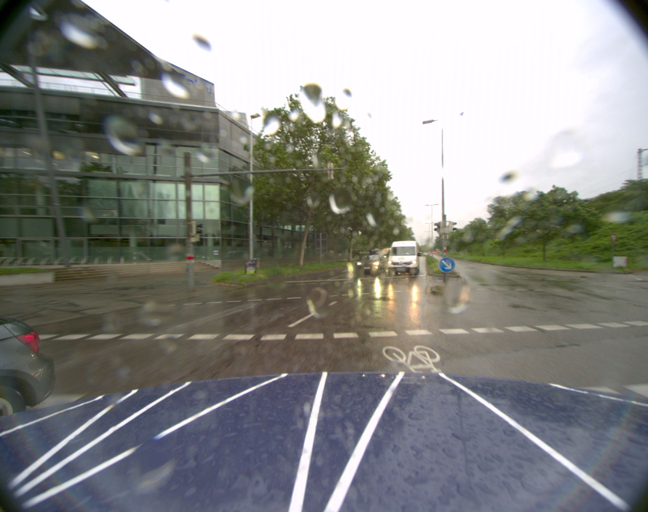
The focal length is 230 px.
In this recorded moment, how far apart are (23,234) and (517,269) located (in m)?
46.4

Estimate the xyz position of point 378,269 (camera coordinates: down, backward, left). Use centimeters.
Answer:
(84, -1787, -422)

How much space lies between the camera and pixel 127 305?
8.26 m

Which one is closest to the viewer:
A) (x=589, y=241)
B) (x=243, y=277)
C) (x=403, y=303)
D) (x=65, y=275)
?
(x=403, y=303)

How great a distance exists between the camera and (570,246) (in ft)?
101

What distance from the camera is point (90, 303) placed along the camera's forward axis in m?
8.44

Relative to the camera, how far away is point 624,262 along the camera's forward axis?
1818 cm

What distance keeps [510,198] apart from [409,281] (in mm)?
58597

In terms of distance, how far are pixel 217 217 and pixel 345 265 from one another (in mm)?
15386

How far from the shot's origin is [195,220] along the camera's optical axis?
24.5 m

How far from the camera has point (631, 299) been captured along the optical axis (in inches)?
308

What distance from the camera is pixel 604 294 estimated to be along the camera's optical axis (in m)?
8.94

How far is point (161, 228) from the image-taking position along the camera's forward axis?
28928mm

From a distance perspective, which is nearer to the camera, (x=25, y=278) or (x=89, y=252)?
(x=25, y=278)

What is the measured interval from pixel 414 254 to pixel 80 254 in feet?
101

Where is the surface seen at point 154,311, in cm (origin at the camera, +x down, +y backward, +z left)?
(175, -753, 566)

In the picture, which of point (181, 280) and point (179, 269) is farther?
point (179, 269)

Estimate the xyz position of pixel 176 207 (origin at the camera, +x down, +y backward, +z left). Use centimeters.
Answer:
(-523, -2347, 1530)

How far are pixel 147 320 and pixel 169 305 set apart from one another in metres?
2.19

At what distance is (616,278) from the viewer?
14235mm

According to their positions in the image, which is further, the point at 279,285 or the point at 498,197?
the point at 498,197

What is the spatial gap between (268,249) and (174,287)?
42376mm

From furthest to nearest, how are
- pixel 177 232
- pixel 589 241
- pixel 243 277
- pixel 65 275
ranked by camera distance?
1. pixel 589 241
2. pixel 177 232
3. pixel 65 275
4. pixel 243 277
